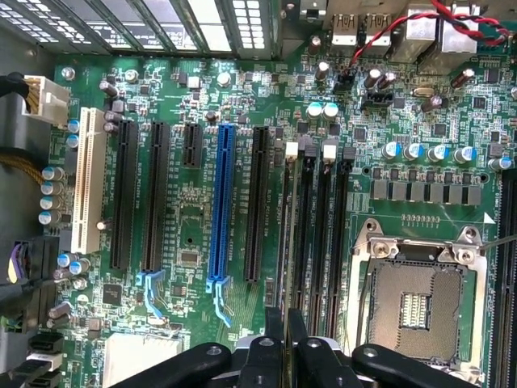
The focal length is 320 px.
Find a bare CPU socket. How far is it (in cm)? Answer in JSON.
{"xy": [416, 300], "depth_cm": 18.4}
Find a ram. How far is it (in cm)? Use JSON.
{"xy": [284, 243], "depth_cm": 19.0}
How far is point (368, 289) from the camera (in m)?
0.186
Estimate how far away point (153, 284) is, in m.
0.186
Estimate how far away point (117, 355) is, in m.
0.191
